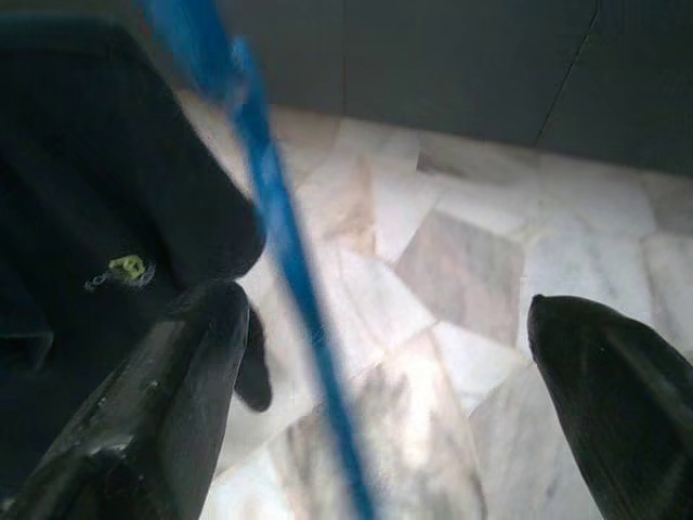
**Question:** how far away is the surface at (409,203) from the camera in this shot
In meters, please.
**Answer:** About 1.044 m

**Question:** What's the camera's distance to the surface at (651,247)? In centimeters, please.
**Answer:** About 96.9 cm

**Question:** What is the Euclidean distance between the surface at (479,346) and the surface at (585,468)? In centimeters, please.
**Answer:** About 83.1 cm

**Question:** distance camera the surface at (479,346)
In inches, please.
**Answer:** About 34.4 in

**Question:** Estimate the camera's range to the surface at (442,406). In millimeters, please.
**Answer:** About 818 mm

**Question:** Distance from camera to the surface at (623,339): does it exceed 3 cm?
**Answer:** Yep

